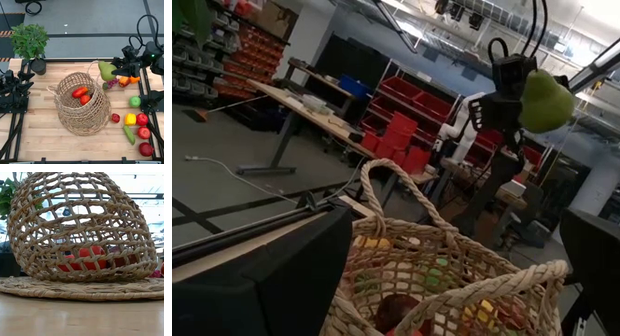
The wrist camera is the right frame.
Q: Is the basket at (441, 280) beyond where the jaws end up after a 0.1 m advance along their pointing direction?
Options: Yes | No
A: Yes
